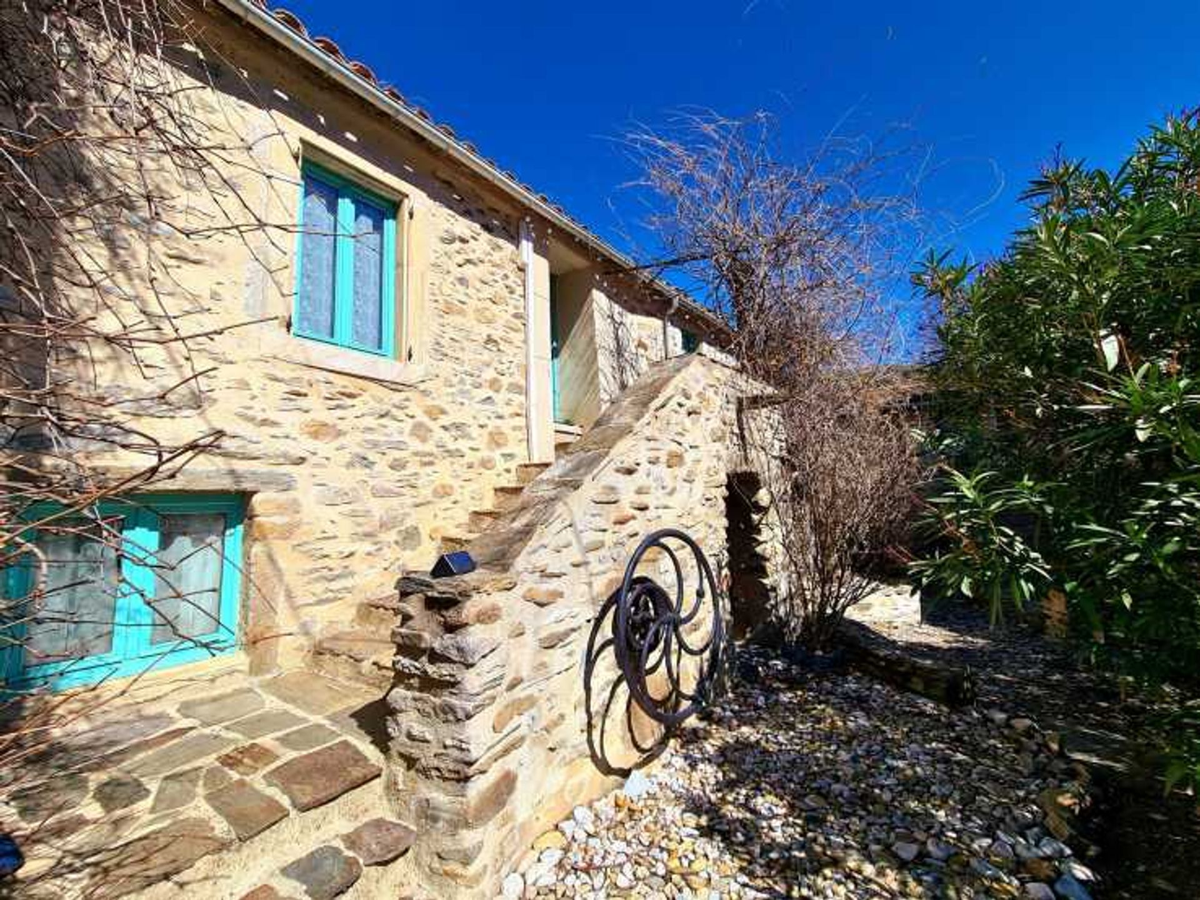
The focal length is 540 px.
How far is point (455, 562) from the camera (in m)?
2.398
